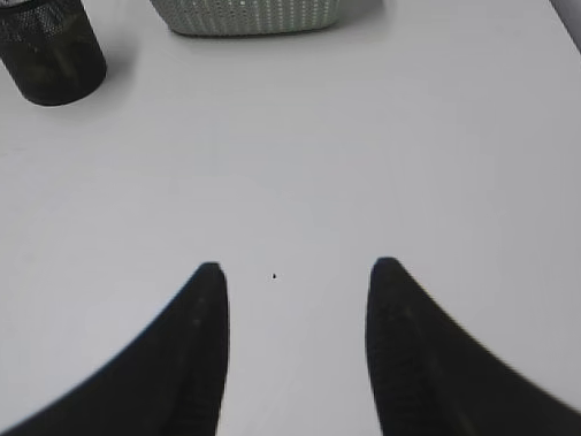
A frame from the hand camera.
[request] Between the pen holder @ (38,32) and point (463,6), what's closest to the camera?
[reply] The pen holder @ (38,32)
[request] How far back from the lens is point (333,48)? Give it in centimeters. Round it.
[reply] Approx. 50 cm
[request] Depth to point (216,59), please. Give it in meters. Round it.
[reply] Approx. 0.50 m
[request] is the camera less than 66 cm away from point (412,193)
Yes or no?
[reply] Yes
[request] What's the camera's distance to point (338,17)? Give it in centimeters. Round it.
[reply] Approx. 51 cm
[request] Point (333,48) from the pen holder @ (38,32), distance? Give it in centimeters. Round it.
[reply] Approx. 24 cm
